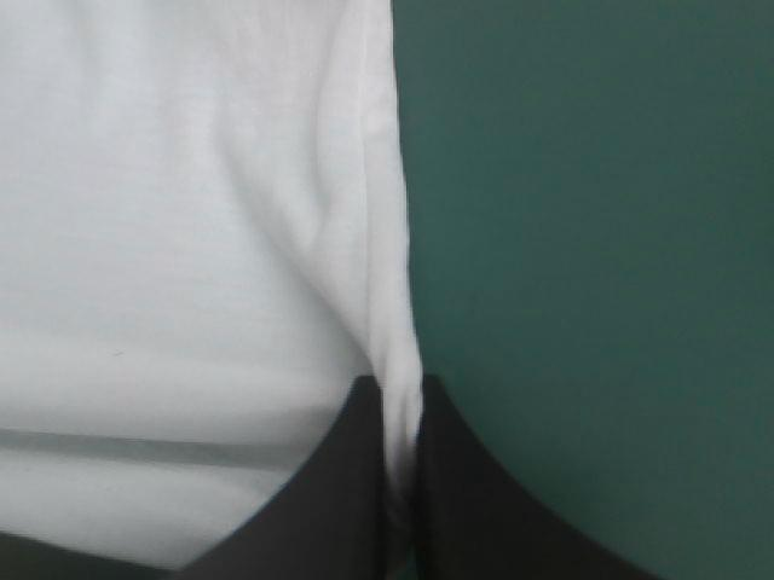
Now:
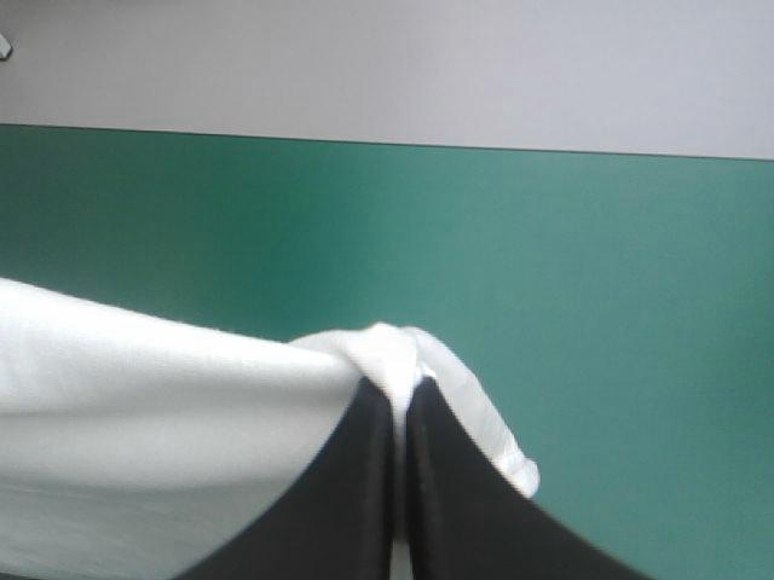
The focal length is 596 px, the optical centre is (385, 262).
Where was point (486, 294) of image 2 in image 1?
out of view
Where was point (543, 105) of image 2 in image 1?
out of view
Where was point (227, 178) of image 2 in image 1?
out of view
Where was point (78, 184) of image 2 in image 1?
out of view
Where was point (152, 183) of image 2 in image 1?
out of view
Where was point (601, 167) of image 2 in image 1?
out of view
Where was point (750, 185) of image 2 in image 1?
out of view
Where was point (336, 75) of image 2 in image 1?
out of view
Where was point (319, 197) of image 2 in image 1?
out of view
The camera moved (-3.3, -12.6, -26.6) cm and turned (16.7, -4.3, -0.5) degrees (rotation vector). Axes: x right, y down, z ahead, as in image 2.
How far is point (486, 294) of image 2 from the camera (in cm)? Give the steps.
In image 1: out of view, so can't triangulate
Depth: about 53.5 cm
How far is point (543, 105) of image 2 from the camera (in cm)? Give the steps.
In image 1: out of view, so can't triangulate
Depth: about 62.3 cm
